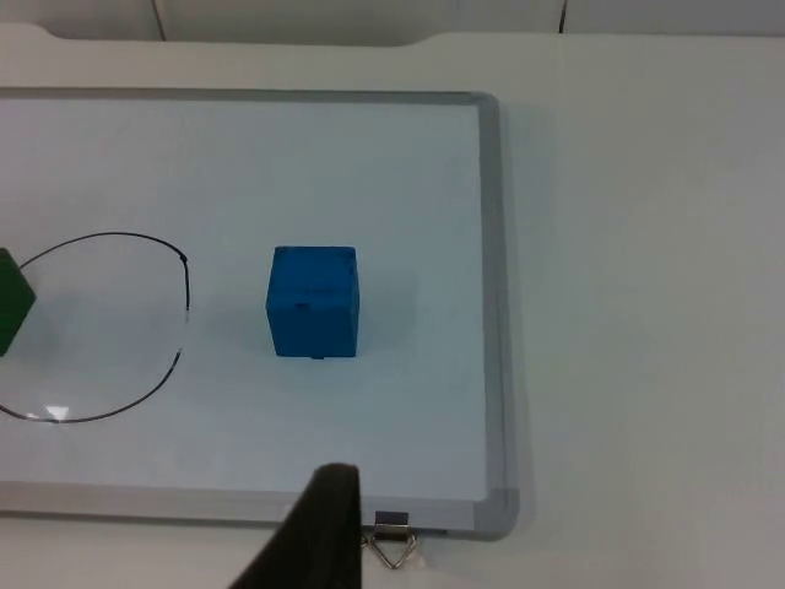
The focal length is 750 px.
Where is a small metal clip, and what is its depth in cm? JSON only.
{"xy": [393, 540], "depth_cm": 39.2}
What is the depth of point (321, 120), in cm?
62.2
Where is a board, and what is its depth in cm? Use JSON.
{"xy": [490, 246], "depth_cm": 52.4}
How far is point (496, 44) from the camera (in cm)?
69.6
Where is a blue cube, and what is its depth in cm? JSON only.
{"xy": [315, 303], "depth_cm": 42.2}
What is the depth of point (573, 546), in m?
0.388
